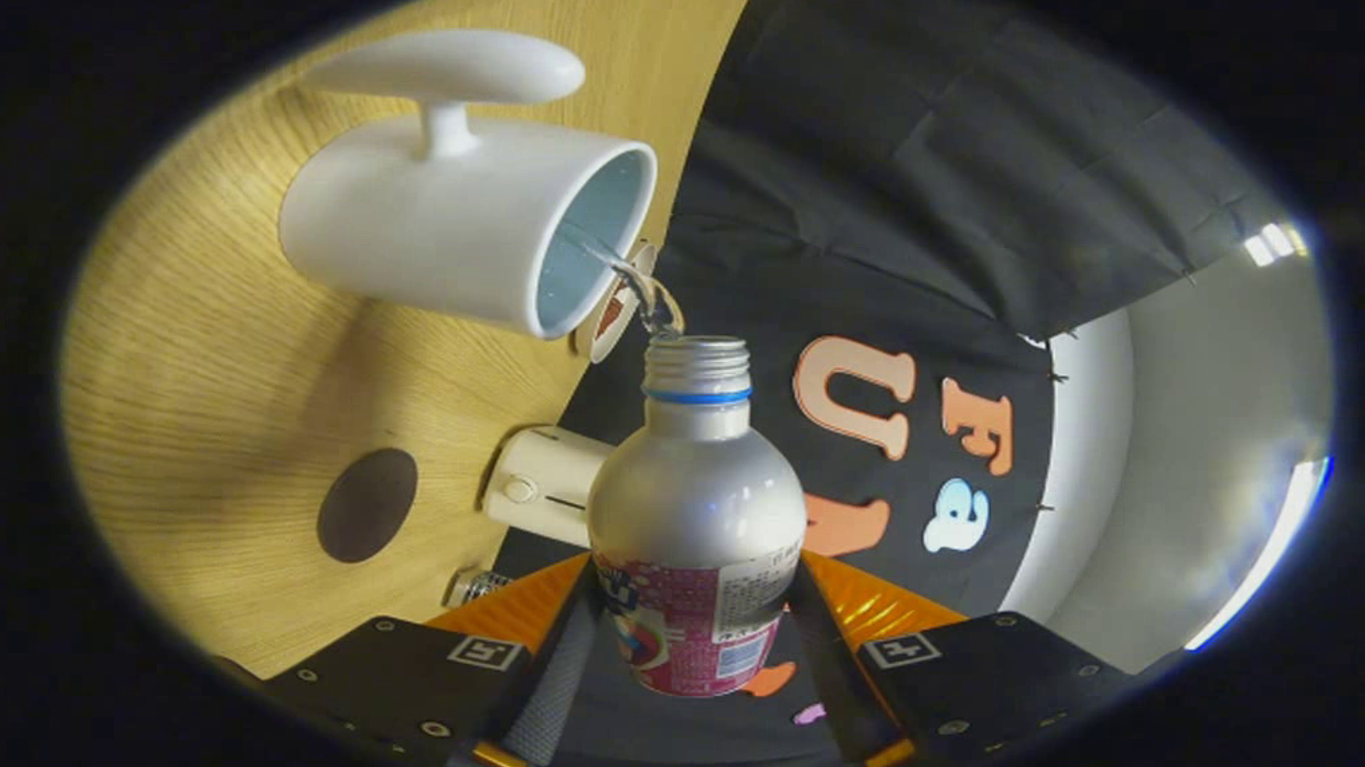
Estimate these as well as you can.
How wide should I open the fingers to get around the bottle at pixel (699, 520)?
roughly 5.8 centimeters
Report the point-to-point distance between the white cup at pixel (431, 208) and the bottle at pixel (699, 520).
The distance is about 10.2 centimeters.
